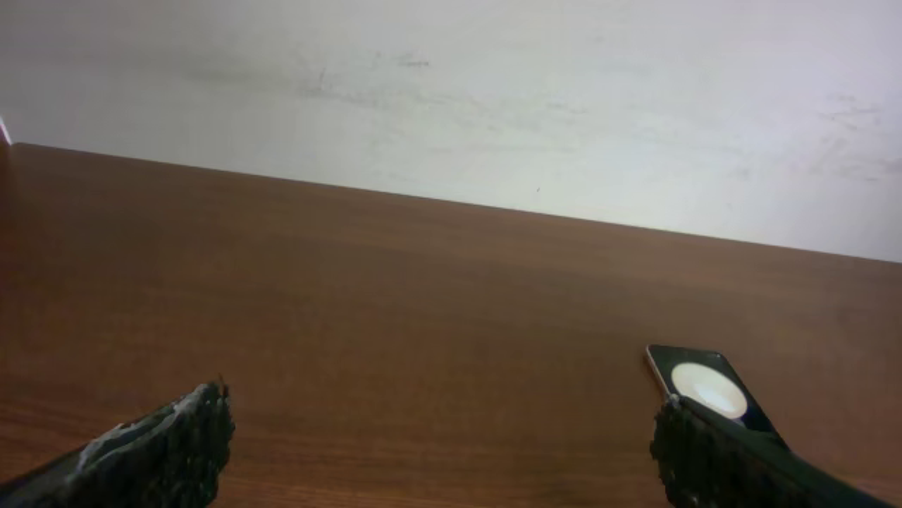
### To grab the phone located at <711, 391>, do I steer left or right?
right

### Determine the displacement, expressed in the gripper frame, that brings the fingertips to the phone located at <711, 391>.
Right by 20.5 centimeters, down by 18.3 centimeters and forward by 20.4 centimeters

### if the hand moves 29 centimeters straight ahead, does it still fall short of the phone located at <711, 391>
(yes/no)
No

